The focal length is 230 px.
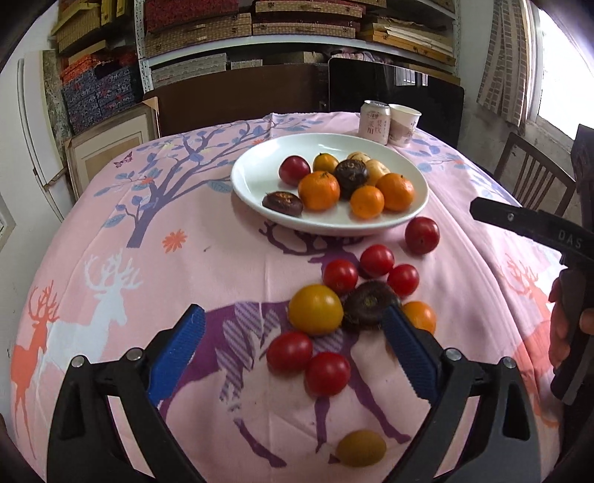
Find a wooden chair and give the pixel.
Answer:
(534, 175)

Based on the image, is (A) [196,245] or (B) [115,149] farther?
(B) [115,149]

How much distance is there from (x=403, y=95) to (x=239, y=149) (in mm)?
1081

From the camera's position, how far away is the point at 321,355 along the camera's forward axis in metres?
0.133

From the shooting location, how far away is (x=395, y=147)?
412 millimetres

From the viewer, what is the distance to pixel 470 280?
18.6cm

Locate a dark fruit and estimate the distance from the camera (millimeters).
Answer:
[369, 305], 152 millimeters

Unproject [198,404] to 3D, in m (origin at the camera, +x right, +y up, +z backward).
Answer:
(-0.067, -0.113, -0.122)

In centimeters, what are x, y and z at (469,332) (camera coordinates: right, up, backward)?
(15.8, -7.9, -14.8)

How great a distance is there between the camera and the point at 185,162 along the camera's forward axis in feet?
1.215

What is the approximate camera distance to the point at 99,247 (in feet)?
0.732

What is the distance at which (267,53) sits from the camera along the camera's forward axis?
89.7 cm

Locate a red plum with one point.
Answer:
[421,235]

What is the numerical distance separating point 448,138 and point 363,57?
74.7 centimetres

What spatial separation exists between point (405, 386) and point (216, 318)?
0.157m

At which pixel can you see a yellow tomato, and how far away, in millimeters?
(316, 308), 146 millimeters

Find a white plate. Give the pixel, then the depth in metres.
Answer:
(255, 178), 0.294 metres

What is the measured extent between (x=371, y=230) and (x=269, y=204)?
3.96 inches

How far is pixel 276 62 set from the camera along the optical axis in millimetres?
933

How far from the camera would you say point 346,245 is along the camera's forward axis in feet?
0.739

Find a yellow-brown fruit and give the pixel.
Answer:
(361,447)

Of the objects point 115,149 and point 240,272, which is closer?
point 240,272

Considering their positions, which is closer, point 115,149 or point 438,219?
point 438,219
